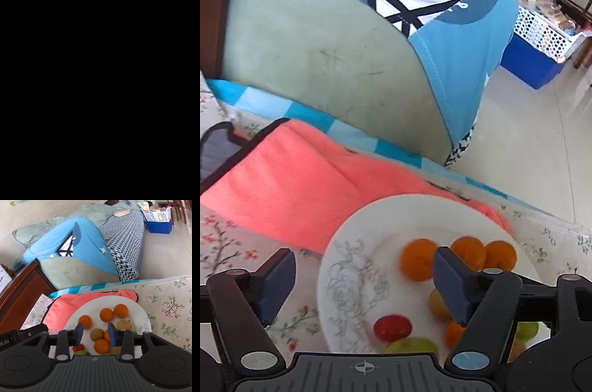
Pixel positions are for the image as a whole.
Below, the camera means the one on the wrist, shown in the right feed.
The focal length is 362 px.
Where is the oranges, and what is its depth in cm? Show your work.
Location: (417, 260)
Opposite edges: (412, 280), (421, 238)
Span in pixels = √((421 - 412)² + (280 - 238)²) = 43 px
Physical span ≈ 3.4 cm
Depth = focal length × physical span / span in pixels = 362 × 3.4 / 43 = 28.6 cm
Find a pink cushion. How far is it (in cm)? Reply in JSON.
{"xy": [288, 183], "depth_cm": 28.5}
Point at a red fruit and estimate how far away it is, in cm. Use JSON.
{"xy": [392, 327], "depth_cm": 22.2}
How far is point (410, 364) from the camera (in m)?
0.060
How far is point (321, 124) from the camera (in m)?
0.409
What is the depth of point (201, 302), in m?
0.087
